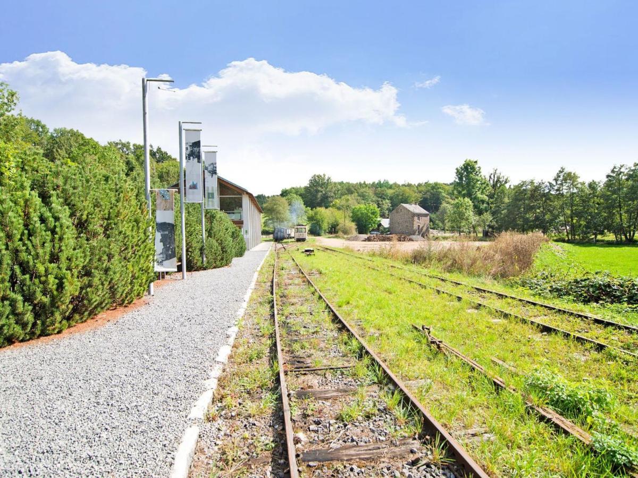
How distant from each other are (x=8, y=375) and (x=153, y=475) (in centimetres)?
325

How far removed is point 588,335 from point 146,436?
22.6 feet

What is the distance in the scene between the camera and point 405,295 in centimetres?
949

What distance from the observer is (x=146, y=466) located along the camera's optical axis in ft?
9.05

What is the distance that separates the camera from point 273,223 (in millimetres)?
70875

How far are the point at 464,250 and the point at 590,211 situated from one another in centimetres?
4011

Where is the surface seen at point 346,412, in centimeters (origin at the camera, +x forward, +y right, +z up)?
(358, 28, -175)

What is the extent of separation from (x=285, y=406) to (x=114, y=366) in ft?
8.96

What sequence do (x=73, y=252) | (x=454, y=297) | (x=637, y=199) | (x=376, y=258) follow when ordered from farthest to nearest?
(x=637, y=199), (x=376, y=258), (x=454, y=297), (x=73, y=252)

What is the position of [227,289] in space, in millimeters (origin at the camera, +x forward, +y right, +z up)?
(11242, -2902, -1607)

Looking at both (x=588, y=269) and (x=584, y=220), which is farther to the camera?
(x=584, y=220)

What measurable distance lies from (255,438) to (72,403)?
6.86 ft

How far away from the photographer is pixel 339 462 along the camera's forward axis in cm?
292

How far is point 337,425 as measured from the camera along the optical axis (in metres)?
3.44

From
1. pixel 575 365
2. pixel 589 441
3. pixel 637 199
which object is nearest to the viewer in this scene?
pixel 589 441

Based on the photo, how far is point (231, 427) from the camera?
3.45 meters

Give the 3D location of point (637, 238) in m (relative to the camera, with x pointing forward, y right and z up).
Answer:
(41.00, 36.78, 0.09)

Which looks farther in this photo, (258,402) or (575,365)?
(575,365)

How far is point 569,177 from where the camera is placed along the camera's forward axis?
1924 inches

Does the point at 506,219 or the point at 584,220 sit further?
the point at 506,219

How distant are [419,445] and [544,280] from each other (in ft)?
35.5

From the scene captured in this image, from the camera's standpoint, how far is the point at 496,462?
9.32 ft

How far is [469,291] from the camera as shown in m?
10.2
